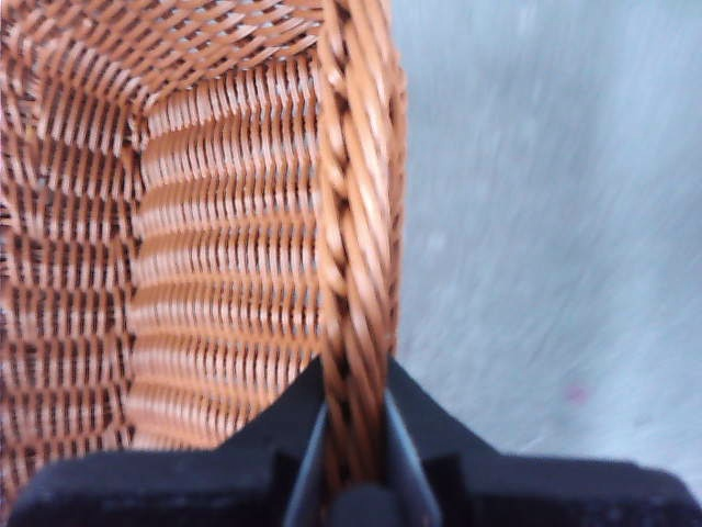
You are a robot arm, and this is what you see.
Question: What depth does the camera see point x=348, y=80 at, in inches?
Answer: 3.8

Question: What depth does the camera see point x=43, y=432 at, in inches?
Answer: 8.5

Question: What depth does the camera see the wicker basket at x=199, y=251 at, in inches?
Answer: 9.0

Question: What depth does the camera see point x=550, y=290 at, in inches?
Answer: 12.1

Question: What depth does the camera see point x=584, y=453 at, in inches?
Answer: 11.1

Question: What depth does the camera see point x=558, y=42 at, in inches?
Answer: 13.6

